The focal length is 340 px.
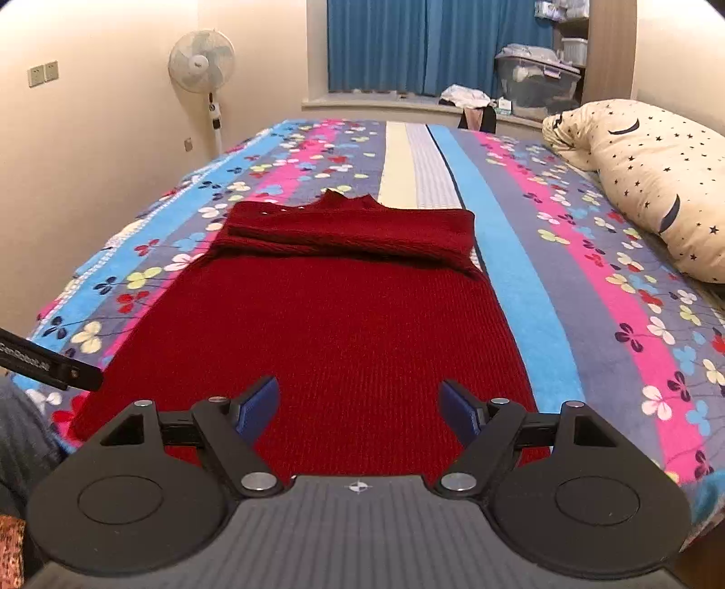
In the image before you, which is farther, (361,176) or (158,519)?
(361,176)

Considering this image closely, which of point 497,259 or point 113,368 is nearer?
point 113,368

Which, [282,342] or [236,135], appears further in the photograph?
[236,135]

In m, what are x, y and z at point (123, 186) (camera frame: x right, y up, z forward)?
(-1.274, 0.631, 1.432)

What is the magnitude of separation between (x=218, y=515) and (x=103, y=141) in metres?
1.920

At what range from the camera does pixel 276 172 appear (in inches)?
36.31

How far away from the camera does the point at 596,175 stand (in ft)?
3.789

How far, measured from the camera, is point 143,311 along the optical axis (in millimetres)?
448

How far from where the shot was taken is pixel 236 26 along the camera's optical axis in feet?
5.049

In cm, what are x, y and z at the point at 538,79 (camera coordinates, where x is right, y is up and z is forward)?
(119.2, 147.9, 165.4)

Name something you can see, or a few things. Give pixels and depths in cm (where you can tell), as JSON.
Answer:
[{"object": "cream star-print pillow", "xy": [652, 181]}, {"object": "standing fan", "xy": [201, 64], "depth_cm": 148.7}]

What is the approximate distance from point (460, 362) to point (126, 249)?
2.192 ft

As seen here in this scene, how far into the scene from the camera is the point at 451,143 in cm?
127.6

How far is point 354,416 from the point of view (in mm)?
327

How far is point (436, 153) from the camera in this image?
111.2cm

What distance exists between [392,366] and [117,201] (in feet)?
5.874

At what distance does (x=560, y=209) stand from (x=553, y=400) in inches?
27.27

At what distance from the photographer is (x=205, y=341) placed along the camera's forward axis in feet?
1.303
